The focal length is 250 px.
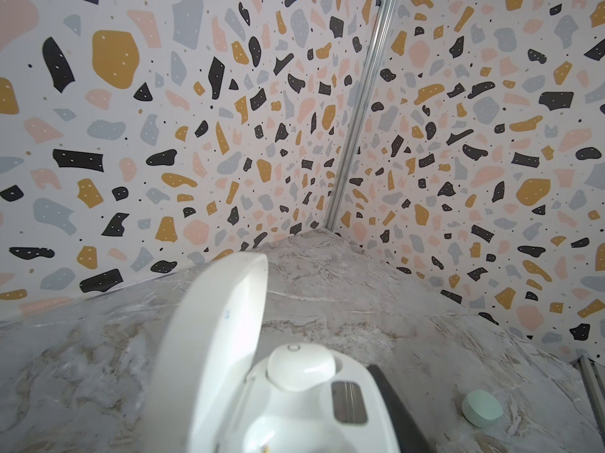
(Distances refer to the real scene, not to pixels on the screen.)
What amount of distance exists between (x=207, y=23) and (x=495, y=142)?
668 millimetres

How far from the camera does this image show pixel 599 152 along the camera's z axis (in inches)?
20.41

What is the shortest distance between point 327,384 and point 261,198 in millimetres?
601

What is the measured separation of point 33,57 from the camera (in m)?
0.30

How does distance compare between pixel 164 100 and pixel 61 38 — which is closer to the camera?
pixel 61 38

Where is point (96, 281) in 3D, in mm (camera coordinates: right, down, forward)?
(-347, 87, 435)

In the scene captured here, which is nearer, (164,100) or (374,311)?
(164,100)

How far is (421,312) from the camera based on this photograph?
0.57 meters

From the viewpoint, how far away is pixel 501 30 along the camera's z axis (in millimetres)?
591

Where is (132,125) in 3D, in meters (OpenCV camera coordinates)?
(-0.253, -0.140, 0.392)

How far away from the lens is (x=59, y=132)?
338 millimetres

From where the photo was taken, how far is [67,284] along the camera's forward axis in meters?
0.40

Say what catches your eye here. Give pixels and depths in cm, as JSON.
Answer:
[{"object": "case", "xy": [296, 415], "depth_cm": 6.3}]

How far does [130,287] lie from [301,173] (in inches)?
18.76

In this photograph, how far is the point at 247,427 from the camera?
0.209ft

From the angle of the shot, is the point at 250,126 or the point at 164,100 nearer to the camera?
the point at 164,100

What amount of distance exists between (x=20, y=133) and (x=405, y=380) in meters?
0.61

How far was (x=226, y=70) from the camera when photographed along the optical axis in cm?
46.5
